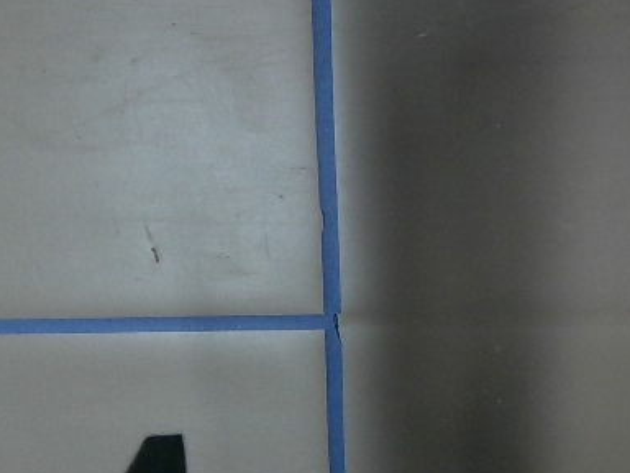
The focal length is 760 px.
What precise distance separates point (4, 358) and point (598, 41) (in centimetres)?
38.6

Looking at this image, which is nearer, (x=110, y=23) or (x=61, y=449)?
(x=110, y=23)

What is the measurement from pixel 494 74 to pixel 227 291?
7.60 inches

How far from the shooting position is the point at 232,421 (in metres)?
0.476

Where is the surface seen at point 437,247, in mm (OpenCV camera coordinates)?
(69, 6, 426)

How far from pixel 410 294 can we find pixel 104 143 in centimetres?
19.1

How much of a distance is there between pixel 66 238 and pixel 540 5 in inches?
11.37

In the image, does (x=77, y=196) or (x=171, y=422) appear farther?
(x=171, y=422)

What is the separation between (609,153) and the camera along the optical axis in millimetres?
401

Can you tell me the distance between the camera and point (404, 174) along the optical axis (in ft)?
1.356

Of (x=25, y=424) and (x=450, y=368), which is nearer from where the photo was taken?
(x=450, y=368)

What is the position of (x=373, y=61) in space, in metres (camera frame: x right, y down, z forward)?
(0.030, -0.091, 0.393)

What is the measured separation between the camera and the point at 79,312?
457 mm

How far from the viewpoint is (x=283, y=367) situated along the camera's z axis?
460mm

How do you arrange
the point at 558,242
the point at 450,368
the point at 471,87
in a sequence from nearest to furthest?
the point at 471,87, the point at 558,242, the point at 450,368

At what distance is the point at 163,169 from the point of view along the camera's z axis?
42.2cm

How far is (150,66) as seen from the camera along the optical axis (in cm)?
40.2

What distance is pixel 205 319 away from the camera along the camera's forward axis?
45.2cm

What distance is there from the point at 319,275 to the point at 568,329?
14.7 cm

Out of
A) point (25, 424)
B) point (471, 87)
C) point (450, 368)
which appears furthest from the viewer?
point (25, 424)

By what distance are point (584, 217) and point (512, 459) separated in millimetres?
160

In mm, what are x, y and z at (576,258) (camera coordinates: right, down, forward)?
(147, 12, 422)

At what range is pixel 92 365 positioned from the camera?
0.469 meters
